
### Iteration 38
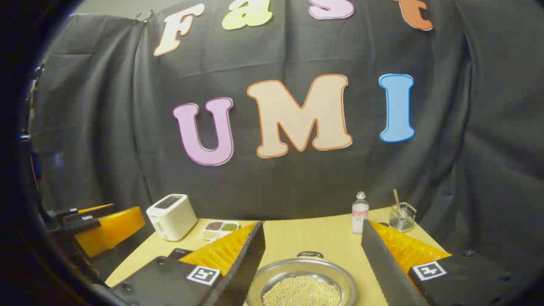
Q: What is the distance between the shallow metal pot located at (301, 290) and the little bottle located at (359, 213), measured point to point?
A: roughly 359 millimetres
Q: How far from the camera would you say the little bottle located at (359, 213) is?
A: roughly 586 millimetres

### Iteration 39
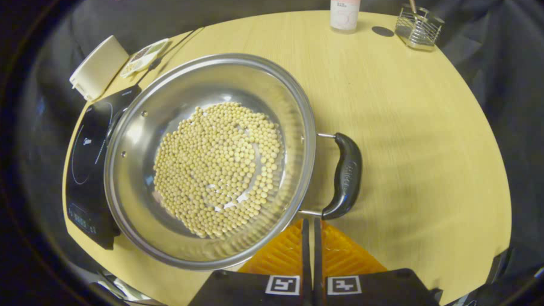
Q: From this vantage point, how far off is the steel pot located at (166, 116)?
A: roughly 270 millimetres
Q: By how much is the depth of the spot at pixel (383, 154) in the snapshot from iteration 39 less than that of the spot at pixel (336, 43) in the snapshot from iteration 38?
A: 376 millimetres
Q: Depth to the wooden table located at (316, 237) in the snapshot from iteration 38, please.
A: roughly 649 millimetres
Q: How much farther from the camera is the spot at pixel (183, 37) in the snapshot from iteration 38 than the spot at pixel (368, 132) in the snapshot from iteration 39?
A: 438 millimetres
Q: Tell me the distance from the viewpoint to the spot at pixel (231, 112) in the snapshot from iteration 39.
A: roughly 265 millimetres
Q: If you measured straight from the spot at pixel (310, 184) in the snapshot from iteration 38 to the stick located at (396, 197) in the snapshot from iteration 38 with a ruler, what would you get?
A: roughly 344 millimetres
